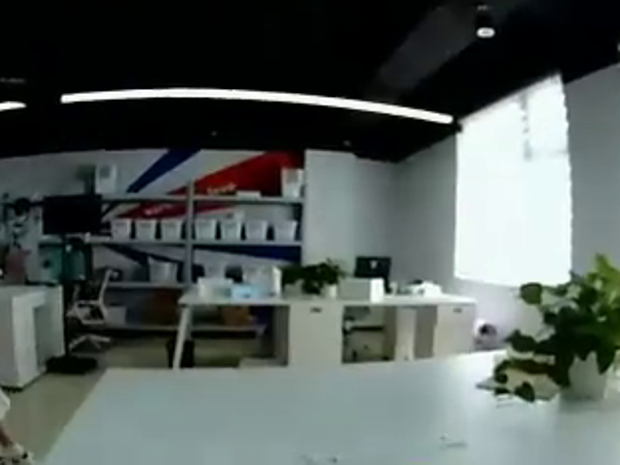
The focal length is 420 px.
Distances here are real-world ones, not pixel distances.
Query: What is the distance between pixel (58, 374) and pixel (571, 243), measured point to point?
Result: 4.76 m
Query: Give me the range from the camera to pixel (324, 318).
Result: 3.34 m
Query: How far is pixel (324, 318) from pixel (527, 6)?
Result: 2.94 m
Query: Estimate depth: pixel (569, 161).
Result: 2.86 m
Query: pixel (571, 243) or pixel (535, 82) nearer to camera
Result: pixel (571, 243)
